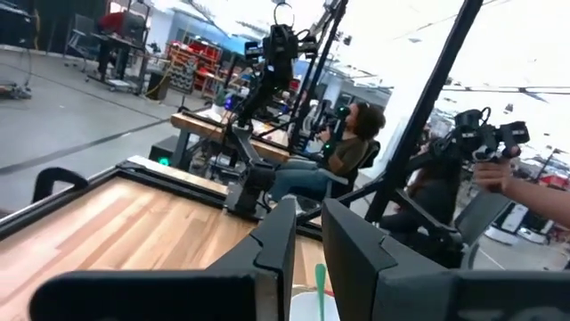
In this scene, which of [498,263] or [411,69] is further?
[411,69]

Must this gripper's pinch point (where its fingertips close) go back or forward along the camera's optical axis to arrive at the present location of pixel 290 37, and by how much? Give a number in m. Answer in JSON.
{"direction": "forward", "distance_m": 0.565}

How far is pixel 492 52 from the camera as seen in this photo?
440.2 centimetres

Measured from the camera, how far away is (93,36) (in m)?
5.170

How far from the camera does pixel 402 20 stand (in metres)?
4.854

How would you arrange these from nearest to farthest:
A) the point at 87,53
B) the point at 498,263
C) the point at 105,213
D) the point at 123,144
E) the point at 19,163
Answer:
the point at 105,213 < the point at 19,163 < the point at 123,144 < the point at 498,263 < the point at 87,53

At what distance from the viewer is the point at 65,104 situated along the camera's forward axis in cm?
366.1

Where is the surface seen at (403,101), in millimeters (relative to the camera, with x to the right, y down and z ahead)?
(1946, -1038, 4826)

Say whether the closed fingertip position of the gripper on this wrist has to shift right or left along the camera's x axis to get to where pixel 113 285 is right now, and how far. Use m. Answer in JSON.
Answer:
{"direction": "left", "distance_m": 0.031}

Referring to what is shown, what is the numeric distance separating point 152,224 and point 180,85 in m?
5.313

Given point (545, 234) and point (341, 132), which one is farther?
point (545, 234)

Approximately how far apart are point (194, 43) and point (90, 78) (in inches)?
82.45

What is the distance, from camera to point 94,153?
2.730 meters

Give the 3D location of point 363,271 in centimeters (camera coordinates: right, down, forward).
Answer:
(1.8, 2.5, 6.7)

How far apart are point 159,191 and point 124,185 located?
8.9 cm

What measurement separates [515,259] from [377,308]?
5.312 m

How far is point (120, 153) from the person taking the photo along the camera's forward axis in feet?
9.656

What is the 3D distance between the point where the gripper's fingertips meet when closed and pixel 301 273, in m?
0.614

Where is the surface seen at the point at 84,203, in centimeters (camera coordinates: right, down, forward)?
(-44.4, 8.9, 62.5)

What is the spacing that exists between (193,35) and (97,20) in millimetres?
1661

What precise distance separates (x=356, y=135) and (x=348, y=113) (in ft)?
0.615

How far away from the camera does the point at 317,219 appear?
0.925m

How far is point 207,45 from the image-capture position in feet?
17.266

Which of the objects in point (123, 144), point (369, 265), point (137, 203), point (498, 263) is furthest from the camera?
point (498, 263)

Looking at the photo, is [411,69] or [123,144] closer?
[123,144]

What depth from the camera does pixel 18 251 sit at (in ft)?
1.485

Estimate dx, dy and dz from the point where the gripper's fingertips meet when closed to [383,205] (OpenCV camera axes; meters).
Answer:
(0.268, 0.103, 0.723)
